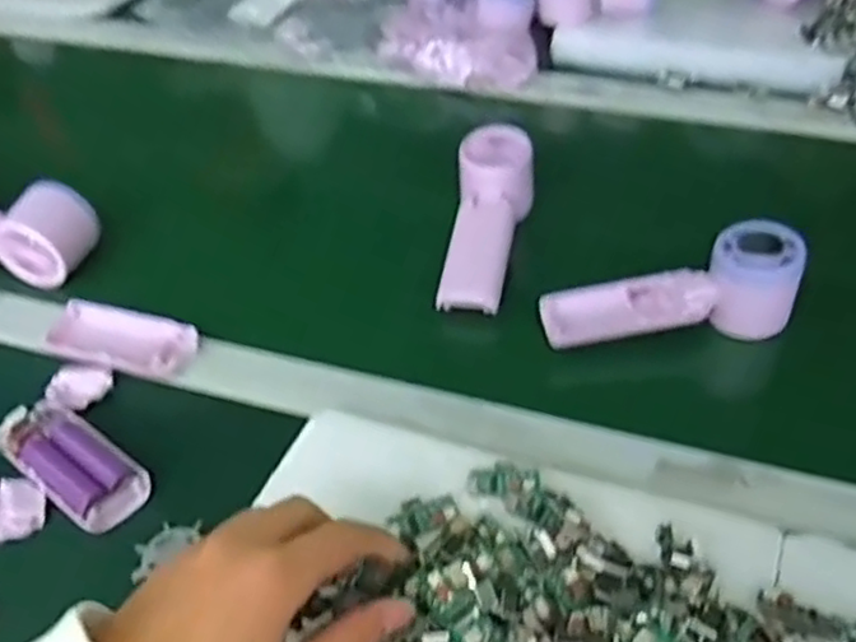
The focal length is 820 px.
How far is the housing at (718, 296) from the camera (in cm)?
53.5
